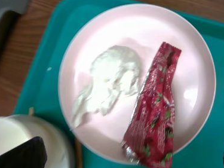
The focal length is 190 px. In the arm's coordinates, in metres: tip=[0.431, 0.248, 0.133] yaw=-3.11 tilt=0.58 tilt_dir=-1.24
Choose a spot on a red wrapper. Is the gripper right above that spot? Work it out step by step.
Red wrapper: at (153, 111)
Going straight down, the gripper lands at: (154, 123)
Gap right in the picture: about -0.002 m
Gap up in the picture: about 0.013 m
Picture right, in the arm's axes = (cos(yaw), sin(yaw)) = (cos(-3.11), sin(-3.11)) = (-1.000, -0.032)
Picture up, in the arm's axes = (-sin(yaw), cos(yaw)) = (0.032, -1.000)
Move = gap right * picture right + gap up * picture up = -0.002 * (-1.000, -0.032) + 0.013 * (0.032, -1.000) = (0.002, -0.013) m
New position = tip + move = (0.431, 0.248) + (0.002, -0.013) = (0.433, 0.235) m
Distance to move = sqrt(0.002^2 + (-0.013)^2) = 0.013 m
Lined up (within 0.02 m)? 0.013 < 0.02, so yes
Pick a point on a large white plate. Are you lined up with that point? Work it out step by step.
Large white plate: at (184, 48)
Going straight down, the gripper lands at: (154, 123)
Gap right in the picture: about 0.034 m
Gap up in the picture: about 0.084 m
Picture right, in the arm's axes = (cos(yaw), sin(yaw)) = (cos(-3.11), sin(-3.11)) = (-1.000, -0.032)
Picture up, in the arm's axes = (-sin(yaw), cos(yaw)) = (0.032, -1.000)
Move = gap right * picture right + gap up * picture up = 0.034 * (-1.000, -0.032) + 0.084 * (0.032, -1.000) = (-0.031, -0.085) m
New position = tip + move = (0.431, 0.248) + (-0.031, -0.085) = (0.400, 0.163) m
Distance to move = sqrt((-0.031)^2 + (-0.085)^2) = 0.090 m
Lined up (within 0.02 m)? 0.090 >= 0.02, so no
